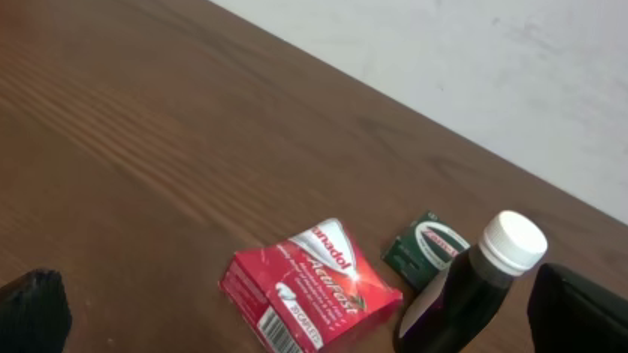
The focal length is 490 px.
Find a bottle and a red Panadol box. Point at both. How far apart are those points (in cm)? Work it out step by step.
Bottle: pixel (455, 305), depth ≈ 27.4 cm
Red Panadol box: pixel (302, 284), depth ≈ 27.2 cm
Offset in the image plane ≈ 8.7 cm
Depth offset = 27.4 - 27.2 = 0.2 cm
Straight-line distance = √(offset in the image plane² + depth offset²) = √(8.7² + 0.2²) = 8.7 cm
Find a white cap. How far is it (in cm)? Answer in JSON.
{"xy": [513, 244], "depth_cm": 25.6}
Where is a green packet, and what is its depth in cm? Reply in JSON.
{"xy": [422, 251], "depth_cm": 35.6}
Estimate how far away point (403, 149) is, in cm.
53.0
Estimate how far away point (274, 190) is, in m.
0.392
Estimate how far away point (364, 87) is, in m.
0.624
